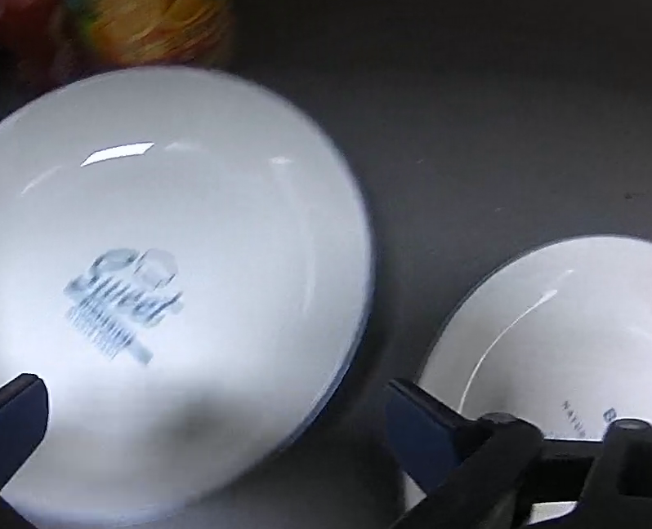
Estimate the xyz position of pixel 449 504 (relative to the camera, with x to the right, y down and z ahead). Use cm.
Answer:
(1.7, 3.0, 7.2)

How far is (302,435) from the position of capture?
0.219 m

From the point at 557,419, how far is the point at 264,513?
0.369 ft

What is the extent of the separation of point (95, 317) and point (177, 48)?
123 mm

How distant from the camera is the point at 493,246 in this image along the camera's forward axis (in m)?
0.252

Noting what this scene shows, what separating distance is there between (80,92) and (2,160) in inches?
1.86

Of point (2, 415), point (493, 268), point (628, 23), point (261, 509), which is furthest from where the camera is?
point (628, 23)

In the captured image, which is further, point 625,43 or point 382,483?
point 625,43

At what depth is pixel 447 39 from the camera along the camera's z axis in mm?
306

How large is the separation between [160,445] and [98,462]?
2.4 centimetres

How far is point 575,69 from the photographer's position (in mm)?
296

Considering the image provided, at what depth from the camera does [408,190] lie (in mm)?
265

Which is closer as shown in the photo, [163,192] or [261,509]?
[261,509]

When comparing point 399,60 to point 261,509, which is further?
point 399,60

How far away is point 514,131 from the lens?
279 millimetres

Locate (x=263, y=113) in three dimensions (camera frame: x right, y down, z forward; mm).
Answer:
(-25, -62, 245)

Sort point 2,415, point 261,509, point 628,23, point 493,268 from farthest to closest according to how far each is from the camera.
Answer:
point 628,23
point 493,268
point 261,509
point 2,415

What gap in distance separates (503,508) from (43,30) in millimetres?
286

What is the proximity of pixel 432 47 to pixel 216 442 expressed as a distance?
22.2cm

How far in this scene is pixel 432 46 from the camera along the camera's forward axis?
0.304 metres

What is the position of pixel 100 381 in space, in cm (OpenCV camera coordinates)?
(-8.6, 4.6, 22.3)

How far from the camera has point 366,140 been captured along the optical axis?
278mm

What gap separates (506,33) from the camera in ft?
1.003
